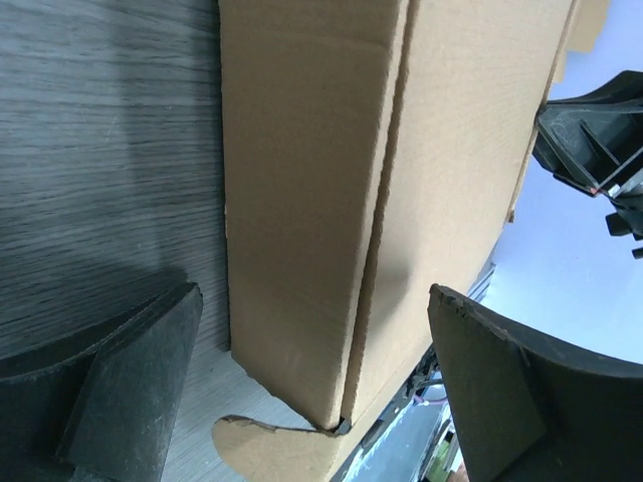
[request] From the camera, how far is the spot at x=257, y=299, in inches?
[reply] 6.0 in.
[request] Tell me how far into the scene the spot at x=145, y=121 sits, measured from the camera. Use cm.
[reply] 11.7 cm.
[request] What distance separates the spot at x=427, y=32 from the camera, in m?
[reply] 0.096 m.
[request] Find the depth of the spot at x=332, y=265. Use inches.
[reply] 4.8 in.
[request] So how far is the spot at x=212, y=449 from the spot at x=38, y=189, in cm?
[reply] 16.0 cm.
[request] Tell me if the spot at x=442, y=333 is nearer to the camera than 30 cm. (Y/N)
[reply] Y.
